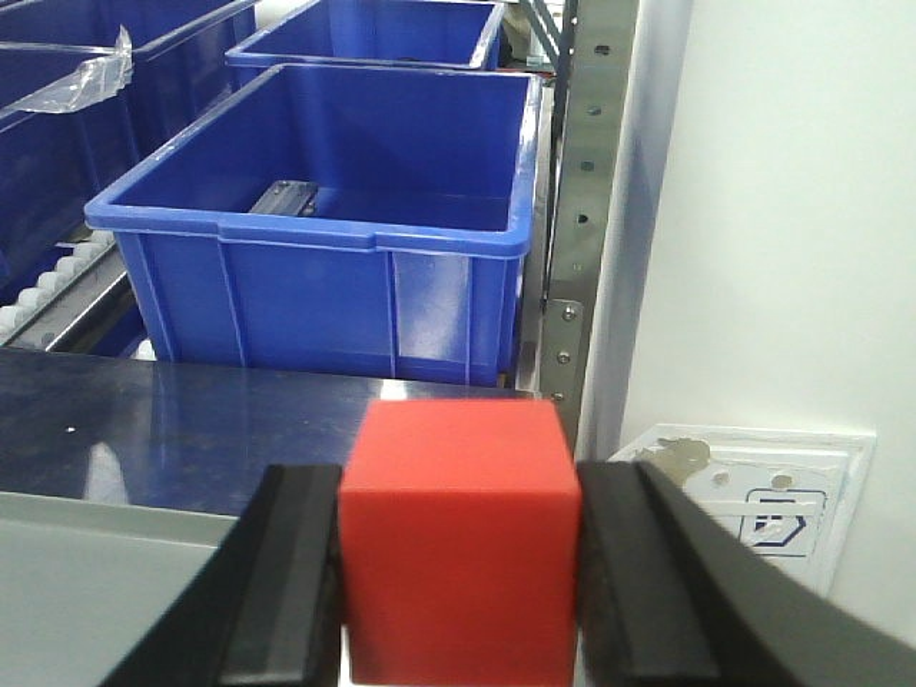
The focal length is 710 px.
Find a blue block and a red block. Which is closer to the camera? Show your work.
Blue block: pixel (434, 35), depth ≈ 129.8 cm
Red block: pixel (460, 507), depth ≈ 9.1 cm
Compare the depths: 9.1 < 129.8
Answer: red block
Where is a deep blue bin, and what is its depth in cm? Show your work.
Pixel: (392, 282)
Opposite edges: (89, 204), (529, 231)
Span in the image = √((529 - 89)² + (231 - 204)²) = 441 px
Actual span ≈ 34.9 cm
Depth = focal length · actual span / span in the image = 710 · 34.9 / 441 = 56.2 cm
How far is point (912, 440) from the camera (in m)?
0.822
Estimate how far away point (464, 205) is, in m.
0.953
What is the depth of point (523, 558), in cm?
9.6
